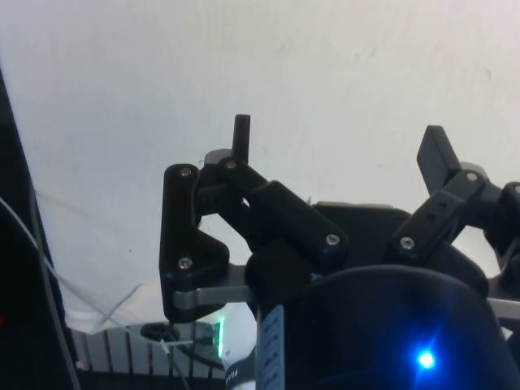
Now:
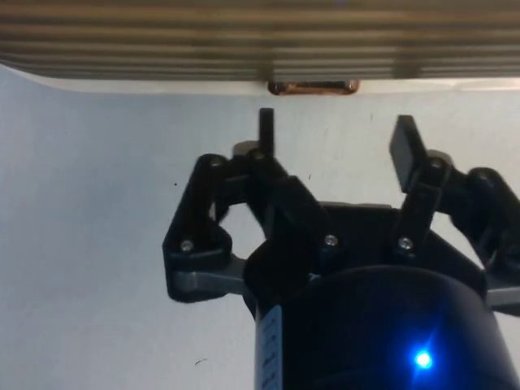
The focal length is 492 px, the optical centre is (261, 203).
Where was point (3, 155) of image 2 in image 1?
out of view
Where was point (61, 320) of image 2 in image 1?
[81, 123]
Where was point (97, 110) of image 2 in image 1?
out of view
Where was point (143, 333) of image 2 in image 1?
[151, 134]
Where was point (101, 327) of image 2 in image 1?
[116, 129]
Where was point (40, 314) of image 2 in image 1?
[63, 119]
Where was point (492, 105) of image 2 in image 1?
out of view
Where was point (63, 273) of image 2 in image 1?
[76, 78]
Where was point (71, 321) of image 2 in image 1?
[90, 124]
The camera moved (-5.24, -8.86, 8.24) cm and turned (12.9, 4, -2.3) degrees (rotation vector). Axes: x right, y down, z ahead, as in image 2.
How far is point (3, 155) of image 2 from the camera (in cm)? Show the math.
Same point in image 1: out of view, so can't triangulate
Depth by eye ≈ 41.3 cm
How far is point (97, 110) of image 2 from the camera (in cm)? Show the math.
Same point in image 1: out of view, so can't triangulate
Depth by eye ≈ 39.4 cm
